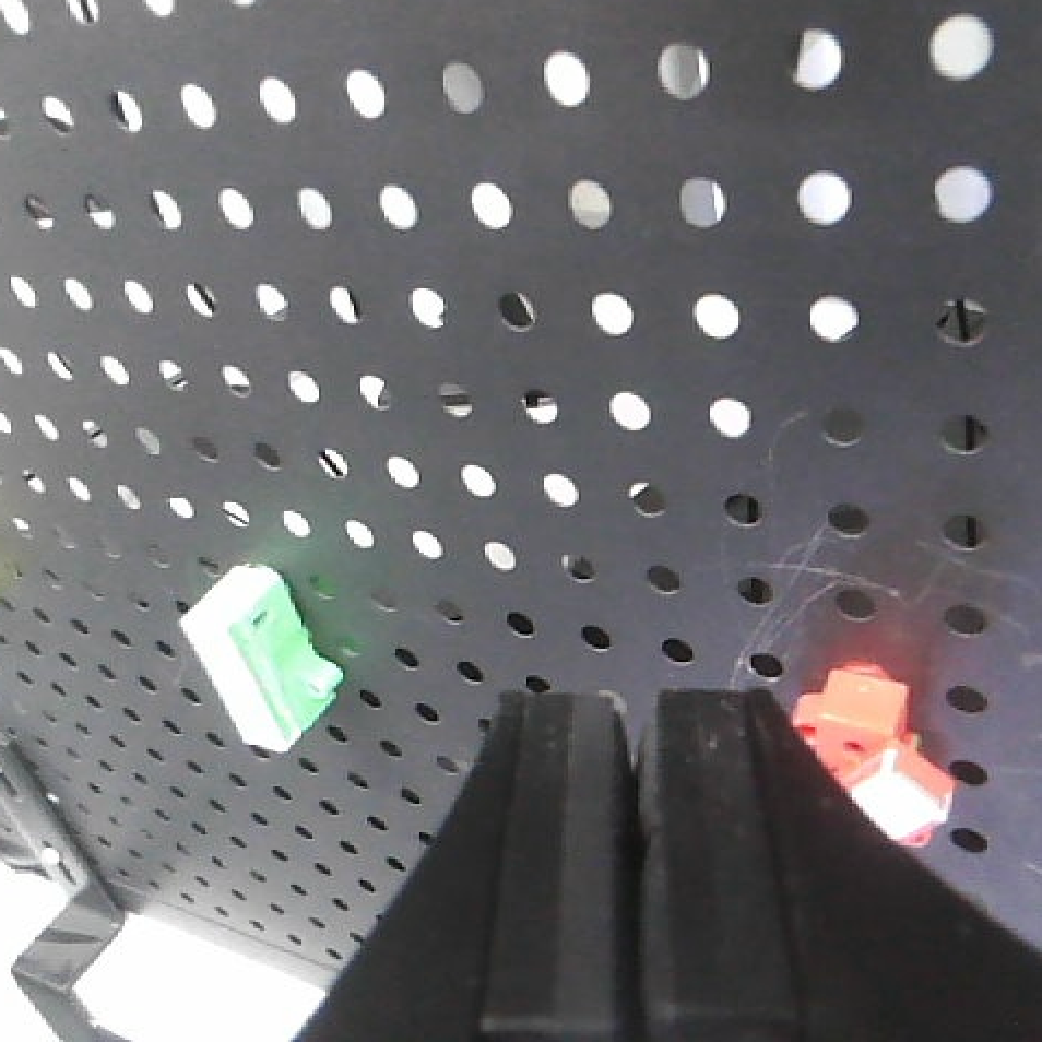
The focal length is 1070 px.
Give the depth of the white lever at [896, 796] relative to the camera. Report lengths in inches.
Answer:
7.0 in
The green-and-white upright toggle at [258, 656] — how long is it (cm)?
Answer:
3.9 cm
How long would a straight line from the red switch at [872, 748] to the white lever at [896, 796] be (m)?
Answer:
0.008 m
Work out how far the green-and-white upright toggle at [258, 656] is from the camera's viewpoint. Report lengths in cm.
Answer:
22.5 cm
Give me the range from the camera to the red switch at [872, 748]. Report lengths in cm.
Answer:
17.9 cm
